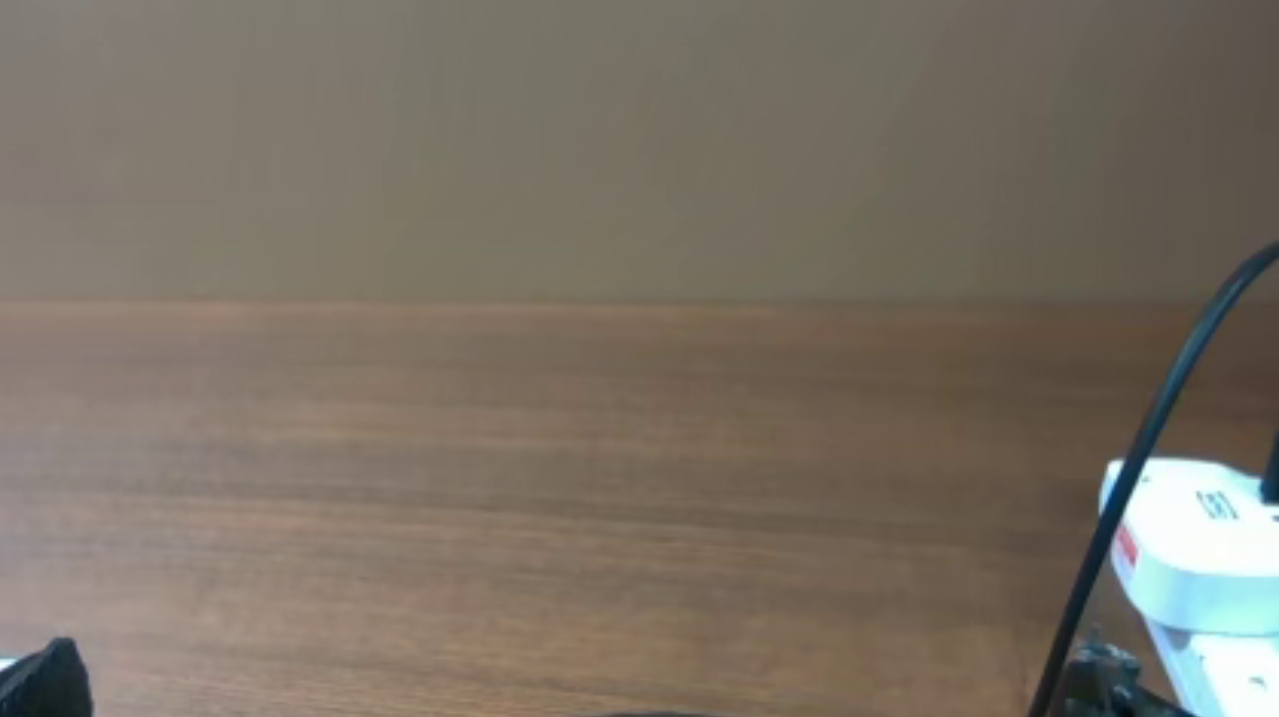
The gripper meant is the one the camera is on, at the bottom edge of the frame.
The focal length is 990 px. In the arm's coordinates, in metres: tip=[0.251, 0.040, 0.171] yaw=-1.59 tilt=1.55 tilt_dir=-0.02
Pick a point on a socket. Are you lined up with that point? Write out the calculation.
Socket: at (1268, 596)
Spot straight below the gripper: below the image
Gap right in the image ≈ 0.203 m
Gap up in the image ≈ 0.167 m
Image right, in the arm's axes = (cos(yaw), sin(yaw)) = (cos(-1.59), sin(-1.59)) = (-0.019, -1.000)
Image up, in the arm's axes = (-sin(yaw), cos(yaw)) = (1.000, -0.019)
Move = gap right × image right + gap up × image up = 0.203 × (-0.019, -1.000) + 0.167 × (1.000, -0.019) = (0.163, -0.206) m
Goal = tip + move = (0.251, 0.040) + (0.163, -0.206) = (0.414, -0.166) m
Length of the move = √(0.163² + (-0.206)²) = 0.263 m
Lined up (within 0.02 m)? 0.263 ≥ 0.02, so no
